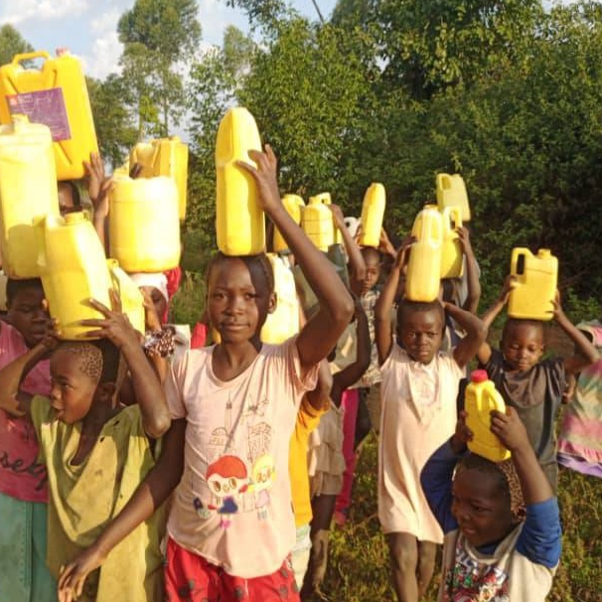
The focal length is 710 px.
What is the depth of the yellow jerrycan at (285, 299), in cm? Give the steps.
Edge pixels: (285, 257), (276, 344)
True size ≈ 35.2 cm
Apparent size = sqrt((285 - 276)^2 + (344 - 257)^2) = 87 px
Depth = focal length * true size / apparent size = 710 * 35.2 / 87 = 287.3 cm
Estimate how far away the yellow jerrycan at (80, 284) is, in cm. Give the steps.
Edge pixels: (64, 214), (89, 340)
True size ≈ 35.3 cm
Apparent size = sqrt((89 - 64)^2 + (340 - 214)^2) = 128 px
Depth = focal length * true size / apparent size = 710 * 35.3 / 128 = 195.8 cm
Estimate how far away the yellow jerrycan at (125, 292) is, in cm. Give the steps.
Edge pixels: (114, 260), (143, 335)
True size ≈ 24.0 cm
Apparent size = sqrt((143 - 114)^2 + (335 - 260)^2) = 80 px
Depth = focal length * true size / apparent size = 710 * 24.0 / 80 = 213.0 cm
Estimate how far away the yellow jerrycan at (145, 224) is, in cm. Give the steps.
Edge pixels: (145, 178), (145, 272)
True size ≈ 32.8 cm
Apparent size = 272 - 178 = 94 px
Depth = focal length * true size / apparent size = 710 * 32.8 / 94 = 247.7 cm
